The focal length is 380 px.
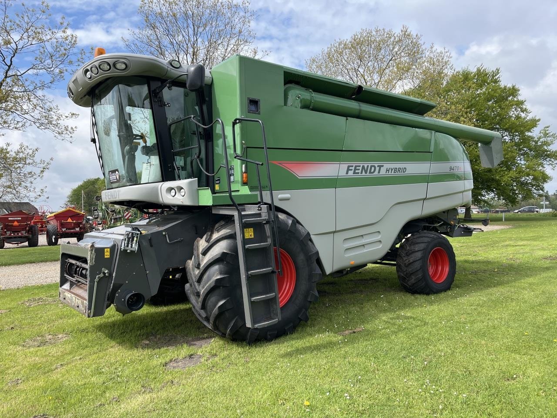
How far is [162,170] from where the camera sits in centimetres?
459

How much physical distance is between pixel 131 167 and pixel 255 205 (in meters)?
1.72

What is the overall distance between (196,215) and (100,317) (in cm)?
213

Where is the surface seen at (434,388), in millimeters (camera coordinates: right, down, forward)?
(1242, 1433, 3055)

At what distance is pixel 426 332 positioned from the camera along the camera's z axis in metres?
4.31

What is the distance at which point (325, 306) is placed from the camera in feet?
18.3

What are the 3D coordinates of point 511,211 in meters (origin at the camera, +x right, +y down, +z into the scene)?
(45.86, 0.47, 75.44)

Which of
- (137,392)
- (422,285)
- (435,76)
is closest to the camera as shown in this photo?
(137,392)

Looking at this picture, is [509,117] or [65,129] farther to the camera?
[509,117]

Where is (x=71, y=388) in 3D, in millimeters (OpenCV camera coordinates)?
(-1739, 1502, 3209)

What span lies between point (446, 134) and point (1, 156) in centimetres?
1551

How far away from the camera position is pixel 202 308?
3906 mm

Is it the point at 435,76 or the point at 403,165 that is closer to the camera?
the point at 403,165

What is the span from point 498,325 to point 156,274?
3.99m

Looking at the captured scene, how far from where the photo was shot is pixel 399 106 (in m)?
6.82

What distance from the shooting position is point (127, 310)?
13.3ft

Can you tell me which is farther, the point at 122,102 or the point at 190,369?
the point at 122,102

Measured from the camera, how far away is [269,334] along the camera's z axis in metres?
4.13

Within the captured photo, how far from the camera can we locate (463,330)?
4.37 metres

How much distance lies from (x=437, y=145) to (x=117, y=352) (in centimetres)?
595

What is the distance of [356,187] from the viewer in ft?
18.0

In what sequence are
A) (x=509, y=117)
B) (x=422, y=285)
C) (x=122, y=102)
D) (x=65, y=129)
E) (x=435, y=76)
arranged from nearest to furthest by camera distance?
(x=122, y=102) < (x=422, y=285) < (x=65, y=129) < (x=435, y=76) < (x=509, y=117)

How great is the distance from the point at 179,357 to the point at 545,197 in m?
33.9
